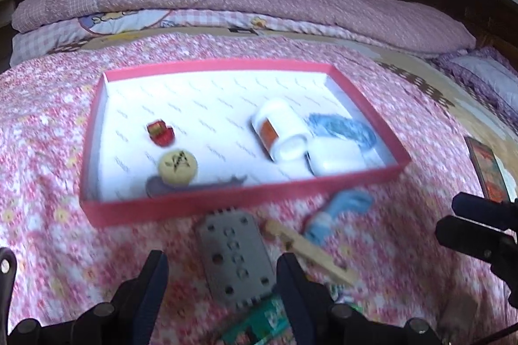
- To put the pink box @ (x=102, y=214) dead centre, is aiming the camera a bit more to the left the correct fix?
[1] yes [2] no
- 1
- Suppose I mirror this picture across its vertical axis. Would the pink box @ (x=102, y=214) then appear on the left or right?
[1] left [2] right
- 2
